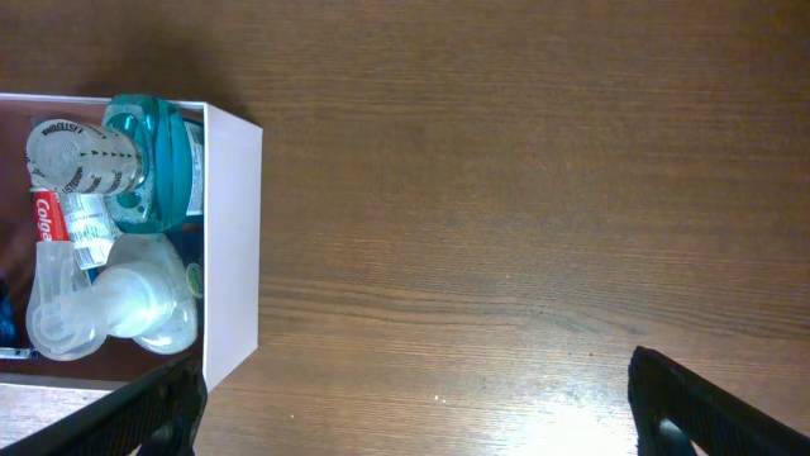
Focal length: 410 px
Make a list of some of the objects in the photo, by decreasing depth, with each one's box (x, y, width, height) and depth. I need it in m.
- red toothpaste tube: [33, 190, 37, 51]; 0.334 m
- white storage box: [0, 94, 262, 296]; 0.292 m
- teal mouthwash bottle: [27, 95, 177, 138]; 0.214 m

